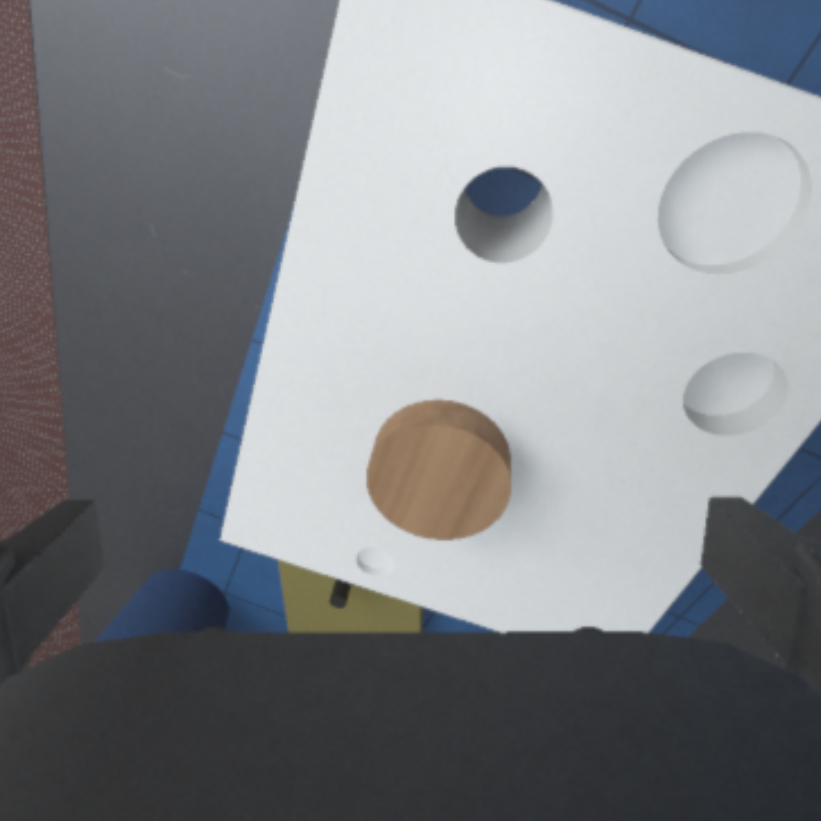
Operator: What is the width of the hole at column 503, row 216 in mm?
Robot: 24 mm
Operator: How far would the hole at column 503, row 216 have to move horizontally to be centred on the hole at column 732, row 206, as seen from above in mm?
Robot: 52 mm
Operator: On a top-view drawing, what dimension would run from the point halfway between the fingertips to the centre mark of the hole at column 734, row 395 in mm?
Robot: 81 mm
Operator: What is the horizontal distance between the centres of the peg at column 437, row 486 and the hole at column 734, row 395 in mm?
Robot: 83 mm
